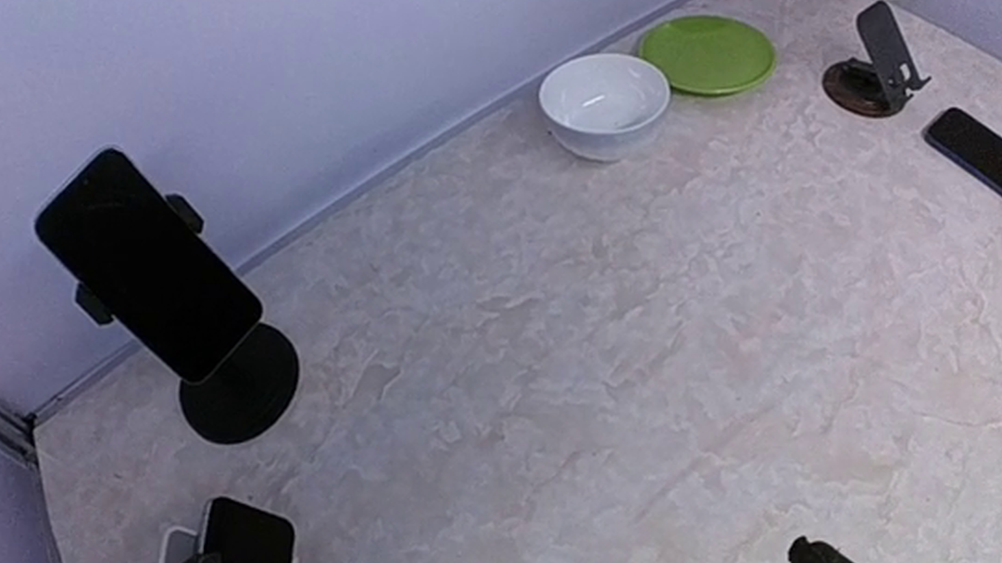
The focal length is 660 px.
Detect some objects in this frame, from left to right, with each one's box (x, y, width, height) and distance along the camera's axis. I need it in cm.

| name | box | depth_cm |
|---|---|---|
| black smartphone | [35, 148, 228, 235] | 32.4 |
| white bowl | [539, 54, 131, 109] | 61.0 |
| green plate | [639, 17, 139, 79] | 66.8 |
| black phone stand | [822, 2, 108, 117] | 54.5 |

